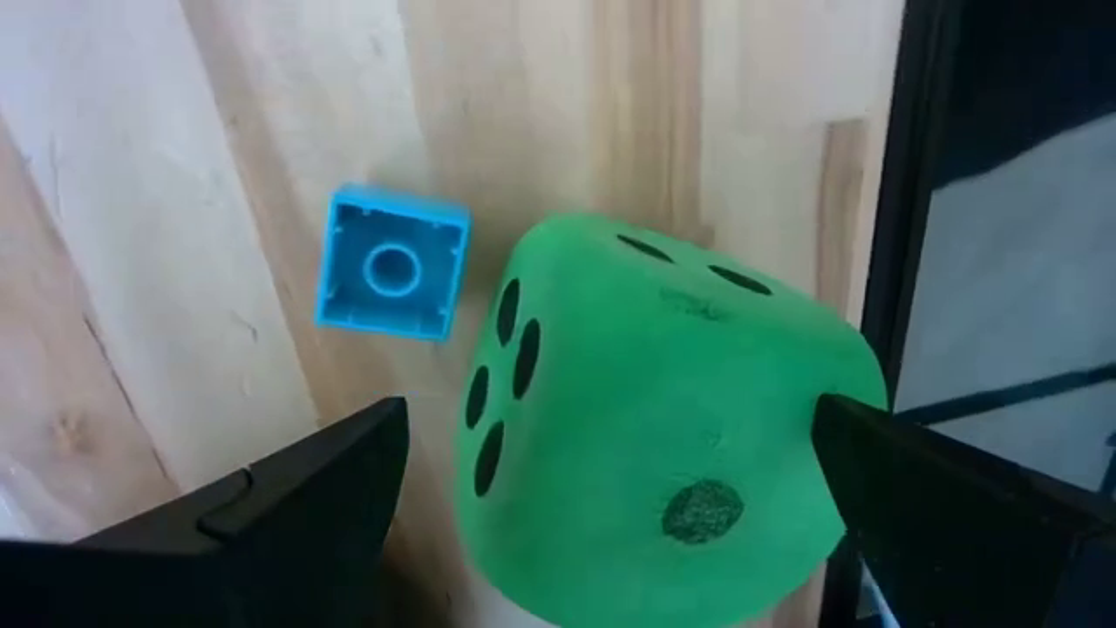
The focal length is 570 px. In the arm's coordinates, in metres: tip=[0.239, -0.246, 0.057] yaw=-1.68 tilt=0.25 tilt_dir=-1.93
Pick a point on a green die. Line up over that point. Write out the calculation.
Green die: at (654, 428)
Spot straight below the gripper: (615, 418)
Error right in the picture: about 0.005 m
Error up in the picture: about 0.005 m
Picture right, in the arm's axes = (cos(yaw), sin(yaw)) = (cos(-1.68), sin(-1.68)) = (-0.109, -0.994)
Picture up, in the arm's axes = (-sin(yaw), cos(yaw)) = (0.994, -0.109)
Move = error right * picture right + error up * picture up = 0.005 * (-0.109, -0.994) + 0.005 * (0.994, -0.109) = (0.004, -0.006) m
Goal = tip + move = (0.239, -0.246) + (0.004, -0.006) = (0.243, -0.252) m
Distance to move = sqrt(0.004^2 + (-0.006)^2) = 0.007 m
Lined up before the move (within 0.02 m)? 0.007 < 0.02, so yes
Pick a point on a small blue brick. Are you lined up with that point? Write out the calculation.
Small blue brick: at (393, 264)
Spot straight below the gripper: (615, 418)
Error right in the picture: about -0.040 m
Error up in the picture: about 0.021 m
Picture right, in the arm's axes = (cos(yaw), sin(yaw)) = (cos(-1.68), sin(-1.68)) = (-0.109, -0.994)
Picture up, in the arm's axes = (-sin(yaw), cos(yaw)) = (0.994, -0.109)
Move = error right * picture right + error up * picture up = -0.040 * (-0.109, -0.994) + 0.021 * (0.994, -0.109) = (0.025, 0.037) m
Goal = tip + move = (0.239, -0.246) + (0.025, 0.037) = (0.264, -0.209) m
Distance to move = sqrt(0.025^2 + 0.037^2) = 0.045 m
Lined up (within 0.02 m)? 0.045 >= 0.02, so no
